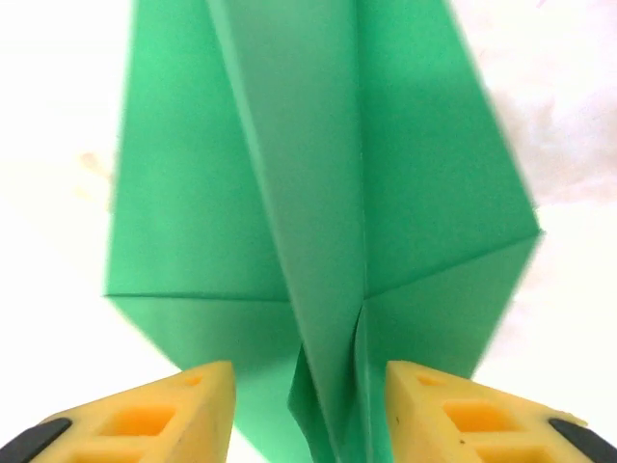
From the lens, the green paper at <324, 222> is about 8.4 cm away.
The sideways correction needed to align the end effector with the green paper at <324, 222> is 0.3 cm to the right.
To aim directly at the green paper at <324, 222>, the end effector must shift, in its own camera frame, up.
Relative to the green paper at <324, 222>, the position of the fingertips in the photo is lower.
